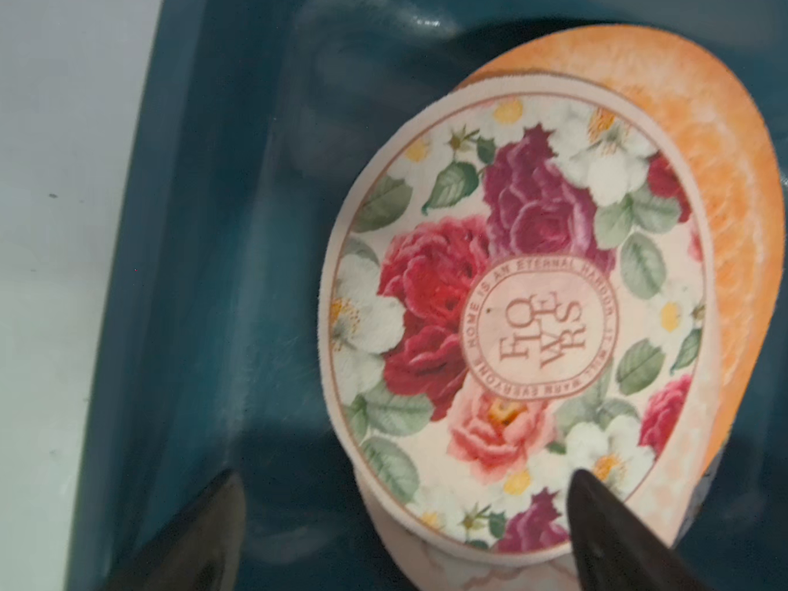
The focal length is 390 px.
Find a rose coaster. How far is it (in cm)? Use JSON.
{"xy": [518, 306], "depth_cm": 15.3}
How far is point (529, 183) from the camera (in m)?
0.150
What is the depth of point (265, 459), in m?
0.153
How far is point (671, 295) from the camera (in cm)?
17.3
